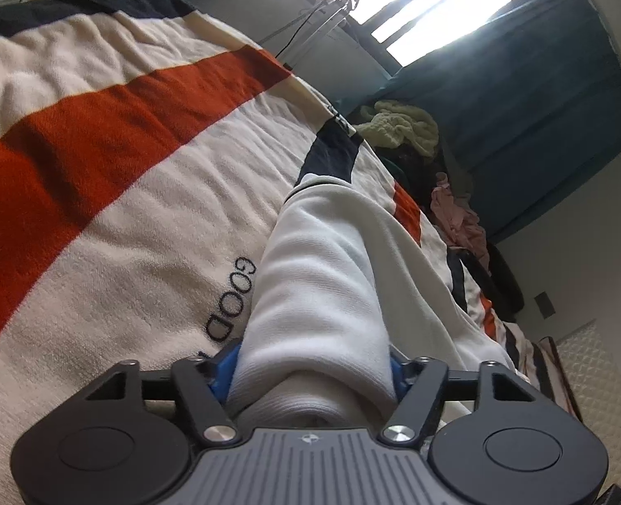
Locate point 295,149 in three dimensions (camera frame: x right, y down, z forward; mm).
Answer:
(-20, -140, 405)

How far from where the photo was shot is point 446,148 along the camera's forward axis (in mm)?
1562

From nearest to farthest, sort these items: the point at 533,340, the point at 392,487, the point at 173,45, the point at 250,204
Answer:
the point at 392,487 < the point at 250,204 < the point at 173,45 < the point at 533,340

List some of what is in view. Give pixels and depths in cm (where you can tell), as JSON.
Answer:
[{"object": "striped bed", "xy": [102, 231], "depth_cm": 13.1}, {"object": "white garment", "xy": [320, 281]}]

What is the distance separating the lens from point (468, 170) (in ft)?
5.697

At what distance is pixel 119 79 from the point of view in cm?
19.5

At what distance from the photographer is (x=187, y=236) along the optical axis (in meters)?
0.175

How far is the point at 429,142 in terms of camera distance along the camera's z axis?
144.5cm

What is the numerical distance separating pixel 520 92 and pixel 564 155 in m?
0.589

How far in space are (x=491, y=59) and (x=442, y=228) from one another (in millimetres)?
1087

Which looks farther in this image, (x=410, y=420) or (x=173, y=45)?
(x=173, y=45)

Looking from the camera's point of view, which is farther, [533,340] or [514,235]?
[514,235]

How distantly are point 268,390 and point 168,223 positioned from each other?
0.375ft

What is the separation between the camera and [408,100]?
151.7 cm

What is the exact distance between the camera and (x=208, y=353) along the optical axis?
0.475 feet

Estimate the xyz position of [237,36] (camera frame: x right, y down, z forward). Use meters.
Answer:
(-0.125, -0.374, 0.427)

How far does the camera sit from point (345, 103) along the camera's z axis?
59.71 inches

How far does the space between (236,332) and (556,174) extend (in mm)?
2376
